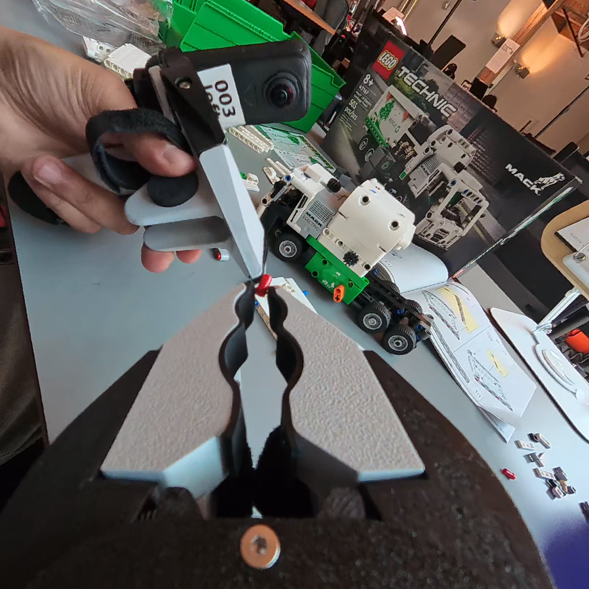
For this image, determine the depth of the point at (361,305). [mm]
341 millimetres or so.
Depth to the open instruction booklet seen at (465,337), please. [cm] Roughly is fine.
I'd say 43 centimetres.
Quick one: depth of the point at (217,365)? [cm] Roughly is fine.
Estimated at 9 centimetres.
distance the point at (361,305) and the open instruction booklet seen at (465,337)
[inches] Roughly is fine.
Looks like 7 inches.
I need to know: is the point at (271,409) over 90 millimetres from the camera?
Yep.
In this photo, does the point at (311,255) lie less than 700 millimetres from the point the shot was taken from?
Yep.
